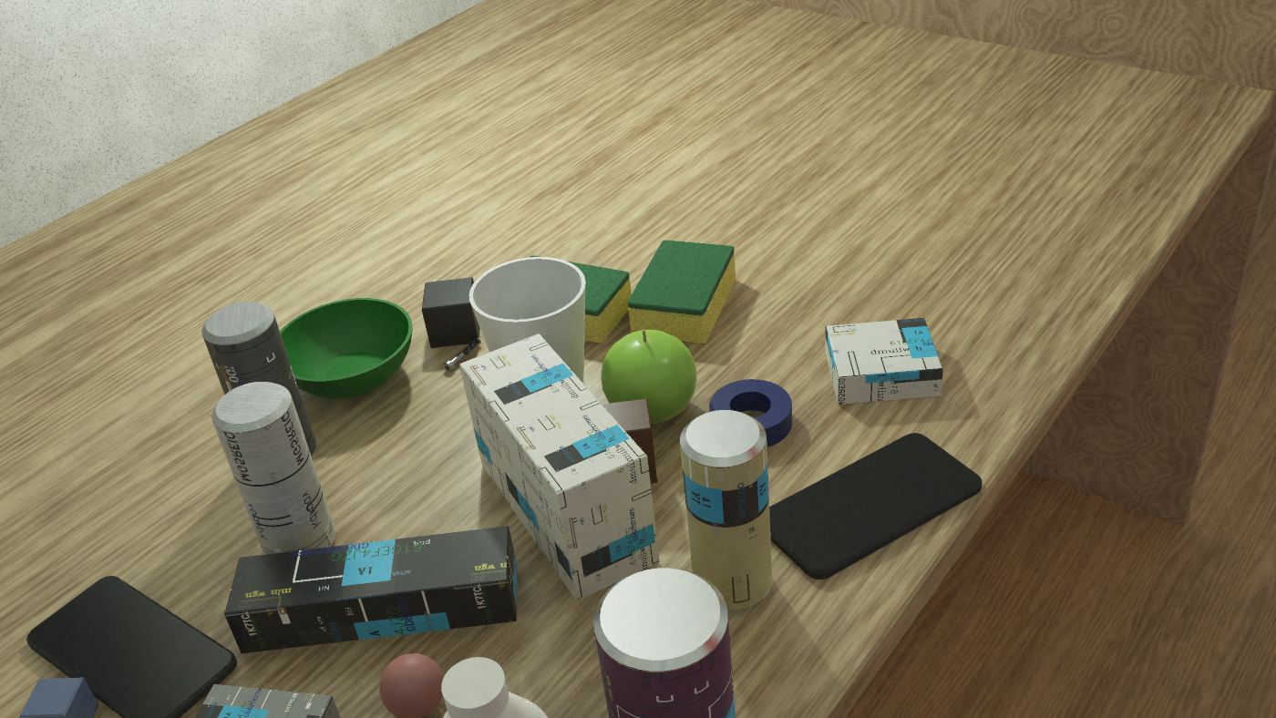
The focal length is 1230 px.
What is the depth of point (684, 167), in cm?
131.6
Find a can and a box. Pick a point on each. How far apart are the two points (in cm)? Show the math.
Can: at (728, 505), depth ≈ 75.1 cm
Box: at (882, 361), depth ≈ 96.7 cm
Gap in the image plane ≈ 16.3 cm
Depth gap = 96.7 − 75.1 = 21.6 cm
Straight-line distance = √(gap in the image plane² + depth gap²) = √(16.3² + 21.6²) = 27.1 cm
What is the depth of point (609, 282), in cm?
108.2
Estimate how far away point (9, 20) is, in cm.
124.9
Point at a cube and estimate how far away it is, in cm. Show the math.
Position in the image: (449, 312)
Edge pixels: (446, 280), (454, 345)
Apparent span = √((454 − 446)² + (345 − 280)²) = 65 px
Physical span ≈ 5.8 cm
Distance = focal length × physical span / apparent span = 1230 × 5.8 / 65 = 109.8 cm
